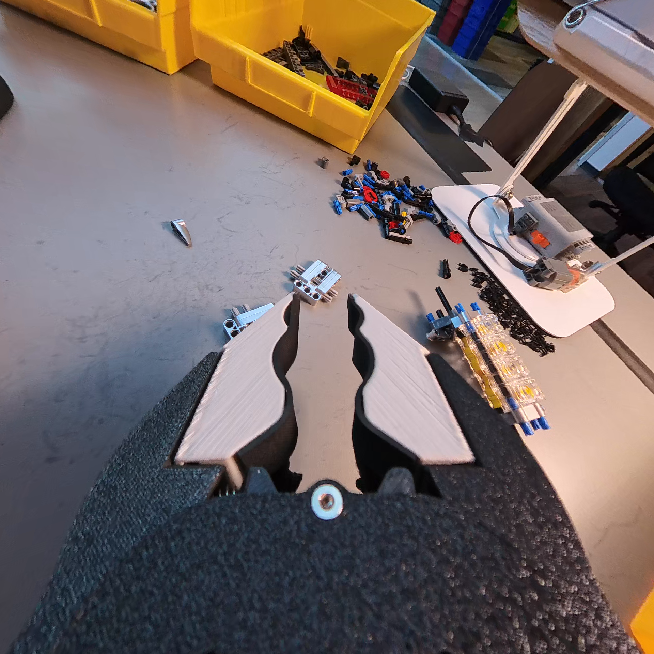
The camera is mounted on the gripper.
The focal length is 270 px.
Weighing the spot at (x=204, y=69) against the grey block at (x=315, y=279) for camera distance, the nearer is the grey block at (x=315, y=279).
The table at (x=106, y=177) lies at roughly 21.8 cm from the camera.
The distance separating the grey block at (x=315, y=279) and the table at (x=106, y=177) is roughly 18.5 cm.
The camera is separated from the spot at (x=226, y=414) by 7.3 cm.
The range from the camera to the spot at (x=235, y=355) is 9.4 cm.
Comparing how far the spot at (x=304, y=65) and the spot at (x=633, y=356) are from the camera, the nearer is the spot at (x=633, y=356).
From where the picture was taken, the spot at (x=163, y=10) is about 26.3 cm away.
